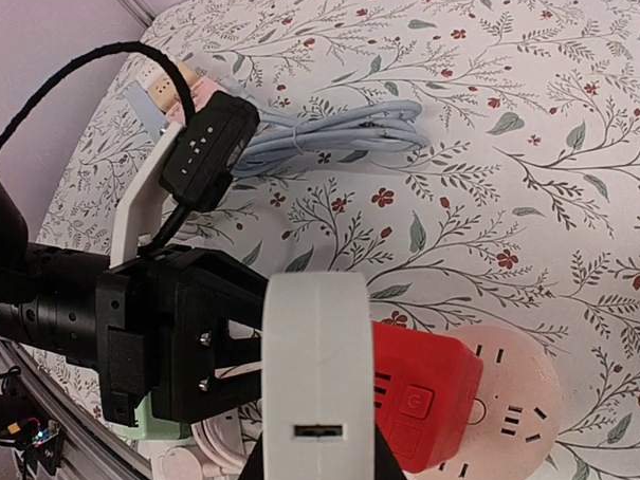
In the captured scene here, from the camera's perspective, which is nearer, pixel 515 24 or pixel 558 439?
pixel 558 439

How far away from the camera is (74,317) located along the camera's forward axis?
134mm

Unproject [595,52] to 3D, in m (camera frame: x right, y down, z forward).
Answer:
(0.265, -0.180, 0.244)

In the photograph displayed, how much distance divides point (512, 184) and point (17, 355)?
67.8 cm

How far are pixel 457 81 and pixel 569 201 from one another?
5.73 inches

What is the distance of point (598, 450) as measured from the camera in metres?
0.155

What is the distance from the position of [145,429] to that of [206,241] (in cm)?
17.9

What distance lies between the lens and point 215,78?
42.4cm

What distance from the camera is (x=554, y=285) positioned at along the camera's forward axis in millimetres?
205

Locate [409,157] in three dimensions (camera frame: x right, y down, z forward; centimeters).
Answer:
(7.2, -6.7, 28.0)

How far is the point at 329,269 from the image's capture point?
27.1 centimetres

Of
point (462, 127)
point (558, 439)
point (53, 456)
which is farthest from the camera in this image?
point (53, 456)

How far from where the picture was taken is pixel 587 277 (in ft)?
0.646

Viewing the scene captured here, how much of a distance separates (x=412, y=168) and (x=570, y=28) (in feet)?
0.800

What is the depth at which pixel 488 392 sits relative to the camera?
15.0cm

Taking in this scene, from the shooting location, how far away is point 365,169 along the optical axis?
0.291 meters

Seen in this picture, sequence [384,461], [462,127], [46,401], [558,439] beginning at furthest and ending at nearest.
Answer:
1. [46,401]
2. [462,127]
3. [558,439]
4. [384,461]

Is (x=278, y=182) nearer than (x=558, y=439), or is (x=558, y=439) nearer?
(x=558, y=439)

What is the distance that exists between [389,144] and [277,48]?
0.227 m

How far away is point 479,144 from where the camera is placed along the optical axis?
0.854 feet

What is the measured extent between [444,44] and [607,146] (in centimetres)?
18.3

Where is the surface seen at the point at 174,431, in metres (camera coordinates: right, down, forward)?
(-0.103, 0.136, 0.216)

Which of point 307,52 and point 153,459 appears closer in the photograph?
point 153,459
